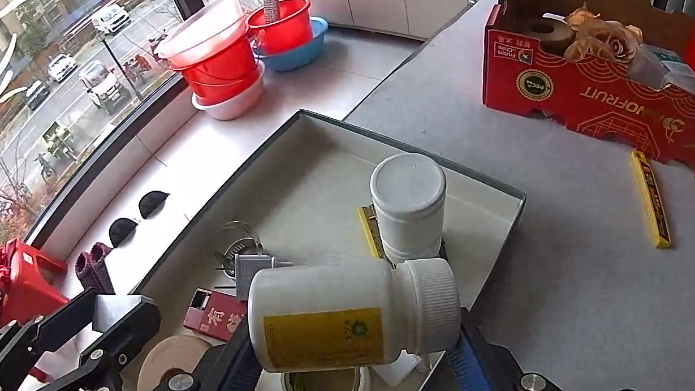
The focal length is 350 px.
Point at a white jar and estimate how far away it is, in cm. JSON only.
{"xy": [409, 182], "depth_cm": 17.3}
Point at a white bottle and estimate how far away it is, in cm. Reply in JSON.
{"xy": [355, 312], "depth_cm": 9.4}
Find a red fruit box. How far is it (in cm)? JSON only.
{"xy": [591, 95], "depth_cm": 23.7}
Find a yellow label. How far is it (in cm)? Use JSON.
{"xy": [342, 338], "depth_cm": 9.3}
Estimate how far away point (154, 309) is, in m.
0.15
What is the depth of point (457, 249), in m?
0.24
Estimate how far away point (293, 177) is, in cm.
29.8
